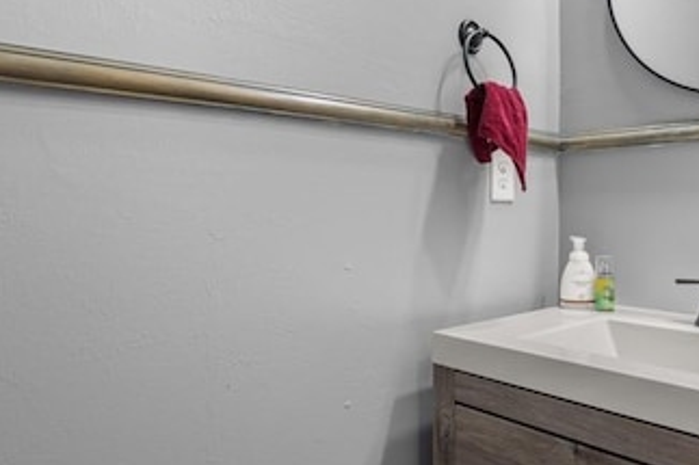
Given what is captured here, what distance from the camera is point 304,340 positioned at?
3.06 ft

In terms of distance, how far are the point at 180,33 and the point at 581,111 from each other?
0.88m

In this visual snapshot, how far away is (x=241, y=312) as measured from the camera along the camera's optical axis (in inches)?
34.4

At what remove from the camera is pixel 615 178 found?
121 cm

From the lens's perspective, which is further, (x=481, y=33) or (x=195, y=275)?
(x=481, y=33)

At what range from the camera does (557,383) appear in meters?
0.76

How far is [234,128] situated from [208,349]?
316mm

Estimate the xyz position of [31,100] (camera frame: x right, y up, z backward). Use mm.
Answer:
(-366, 156, -727)

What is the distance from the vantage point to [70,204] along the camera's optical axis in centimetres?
75

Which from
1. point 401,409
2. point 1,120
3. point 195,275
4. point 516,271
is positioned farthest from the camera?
point 516,271

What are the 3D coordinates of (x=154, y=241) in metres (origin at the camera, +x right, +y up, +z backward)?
(-0.25, -0.01, -0.81)

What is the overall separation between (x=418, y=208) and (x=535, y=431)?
0.43m

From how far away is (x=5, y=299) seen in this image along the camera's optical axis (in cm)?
72

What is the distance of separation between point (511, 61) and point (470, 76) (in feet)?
0.46

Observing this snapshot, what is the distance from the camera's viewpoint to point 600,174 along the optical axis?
48.9 inches

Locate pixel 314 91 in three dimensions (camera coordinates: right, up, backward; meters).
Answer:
(-0.05, 0.22, -0.93)

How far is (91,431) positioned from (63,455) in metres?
0.04

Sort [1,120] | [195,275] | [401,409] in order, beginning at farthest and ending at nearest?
[401,409], [195,275], [1,120]

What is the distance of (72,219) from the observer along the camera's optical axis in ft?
2.47

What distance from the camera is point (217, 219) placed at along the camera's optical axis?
33.6 inches

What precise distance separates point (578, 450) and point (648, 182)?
2.14 feet

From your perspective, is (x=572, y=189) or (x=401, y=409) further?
(x=572, y=189)

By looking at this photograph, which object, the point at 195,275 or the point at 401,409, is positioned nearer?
the point at 195,275
